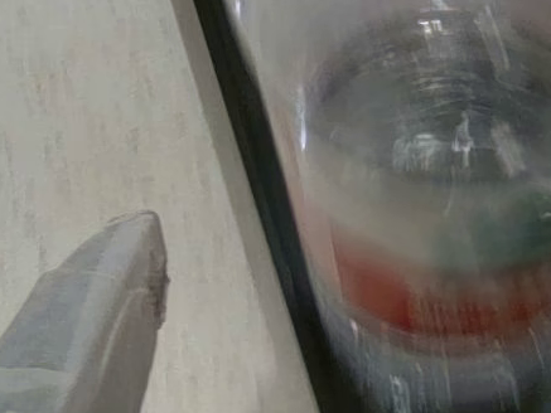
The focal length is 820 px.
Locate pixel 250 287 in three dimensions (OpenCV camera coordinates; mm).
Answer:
(-7, 26, 260)

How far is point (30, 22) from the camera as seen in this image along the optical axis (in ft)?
1.08

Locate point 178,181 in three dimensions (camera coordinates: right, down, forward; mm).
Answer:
(-31, -8, 284)

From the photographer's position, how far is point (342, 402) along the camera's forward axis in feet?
0.77

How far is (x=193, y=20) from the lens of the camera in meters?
0.32

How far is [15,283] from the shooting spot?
276 millimetres

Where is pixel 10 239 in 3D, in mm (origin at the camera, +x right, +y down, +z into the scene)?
(-86, 12, 285)

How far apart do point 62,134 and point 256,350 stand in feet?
0.36

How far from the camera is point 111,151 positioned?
295 mm

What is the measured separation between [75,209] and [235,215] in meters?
0.06

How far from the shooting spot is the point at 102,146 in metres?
0.30

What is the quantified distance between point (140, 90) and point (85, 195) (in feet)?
0.15

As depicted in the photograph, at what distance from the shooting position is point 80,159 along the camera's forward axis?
0.30 metres

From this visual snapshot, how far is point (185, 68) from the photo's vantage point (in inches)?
12.07

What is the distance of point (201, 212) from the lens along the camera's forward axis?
10.91 inches
